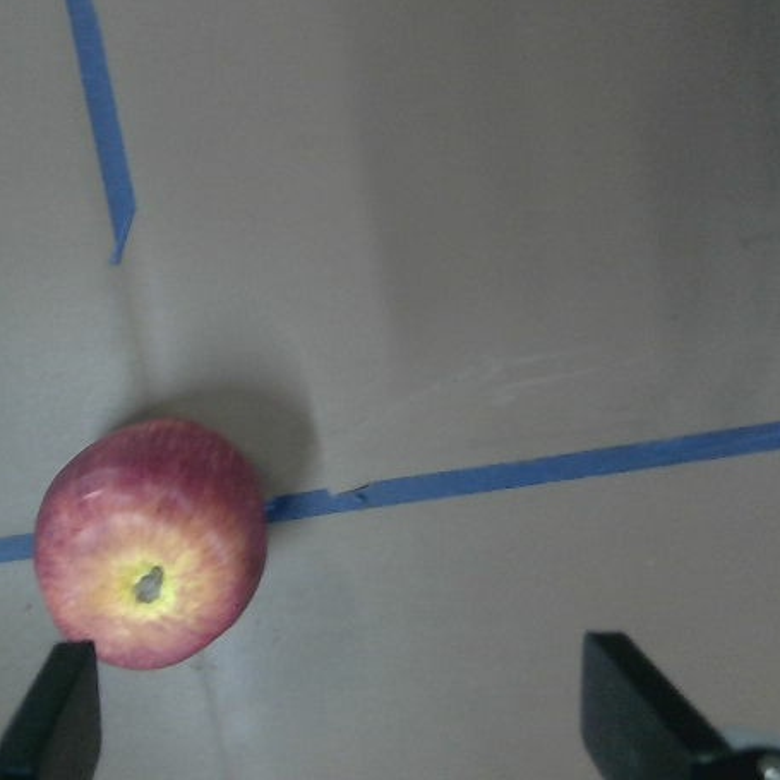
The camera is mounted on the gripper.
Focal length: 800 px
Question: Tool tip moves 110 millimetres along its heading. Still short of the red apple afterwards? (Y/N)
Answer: N

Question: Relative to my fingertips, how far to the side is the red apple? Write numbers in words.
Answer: Left forty-nine millimetres

